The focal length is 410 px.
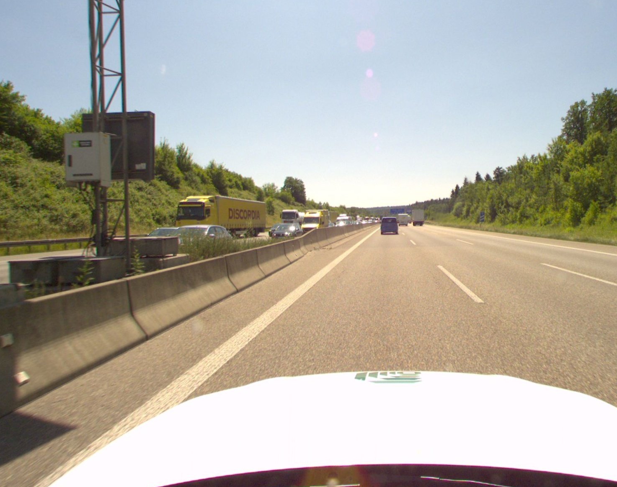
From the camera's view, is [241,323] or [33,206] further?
[33,206]

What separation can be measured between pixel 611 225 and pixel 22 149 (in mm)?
50648

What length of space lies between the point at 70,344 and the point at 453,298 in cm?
579

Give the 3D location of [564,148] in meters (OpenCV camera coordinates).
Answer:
(35.73, -12.99, 50.23)

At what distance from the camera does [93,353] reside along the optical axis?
5034mm

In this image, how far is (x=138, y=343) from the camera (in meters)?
5.73

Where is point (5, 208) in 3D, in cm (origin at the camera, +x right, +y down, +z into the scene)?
(-1949, -244, 3122)

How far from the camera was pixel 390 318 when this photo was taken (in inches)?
243

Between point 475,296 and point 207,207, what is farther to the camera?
point 207,207

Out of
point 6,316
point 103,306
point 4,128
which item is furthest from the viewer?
point 4,128

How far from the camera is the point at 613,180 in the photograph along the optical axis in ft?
102

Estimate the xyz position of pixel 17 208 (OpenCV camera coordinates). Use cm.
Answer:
(-1996, -258, 3314)

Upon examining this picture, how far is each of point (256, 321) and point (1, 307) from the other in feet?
10.0

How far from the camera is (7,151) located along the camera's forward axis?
40572 mm

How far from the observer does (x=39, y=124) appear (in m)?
48.6

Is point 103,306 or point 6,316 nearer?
point 6,316

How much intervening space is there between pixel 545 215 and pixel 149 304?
137ft

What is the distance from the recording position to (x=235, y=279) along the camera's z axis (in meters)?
9.55

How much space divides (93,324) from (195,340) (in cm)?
115

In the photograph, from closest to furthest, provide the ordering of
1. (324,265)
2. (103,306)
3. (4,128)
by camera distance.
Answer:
(103,306) → (324,265) → (4,128)

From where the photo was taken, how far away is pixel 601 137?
131 ft

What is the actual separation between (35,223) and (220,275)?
29.6 m

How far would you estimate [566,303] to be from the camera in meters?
6.46
